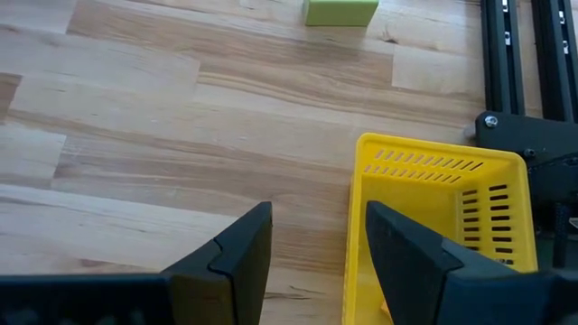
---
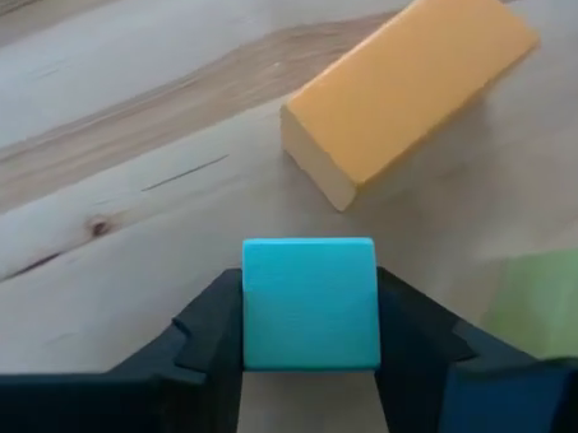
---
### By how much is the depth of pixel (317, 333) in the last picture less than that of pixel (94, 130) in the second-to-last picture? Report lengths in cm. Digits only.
14.4

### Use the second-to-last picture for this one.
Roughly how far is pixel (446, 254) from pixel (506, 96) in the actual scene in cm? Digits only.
25.2

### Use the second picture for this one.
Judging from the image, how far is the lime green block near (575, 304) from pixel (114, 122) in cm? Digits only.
13.4

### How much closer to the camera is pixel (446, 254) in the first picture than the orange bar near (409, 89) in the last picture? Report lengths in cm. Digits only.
3.8

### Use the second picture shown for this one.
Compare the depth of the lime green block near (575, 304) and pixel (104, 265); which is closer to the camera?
lime green block near (575, 304)

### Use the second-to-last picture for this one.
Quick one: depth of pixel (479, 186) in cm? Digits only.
21.8

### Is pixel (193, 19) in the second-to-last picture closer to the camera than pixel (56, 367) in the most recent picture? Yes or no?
no

